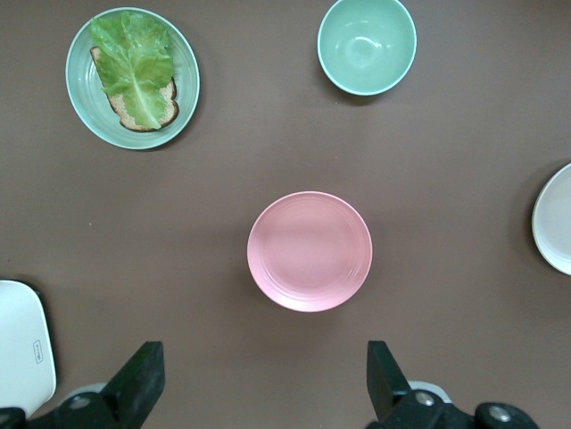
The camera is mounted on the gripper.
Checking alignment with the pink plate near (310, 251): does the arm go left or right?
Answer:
Right
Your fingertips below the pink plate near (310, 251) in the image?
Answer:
Yes
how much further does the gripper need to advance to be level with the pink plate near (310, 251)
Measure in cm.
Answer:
About 40.4 cm
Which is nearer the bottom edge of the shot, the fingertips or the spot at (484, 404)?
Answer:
The spot at (484, 404)
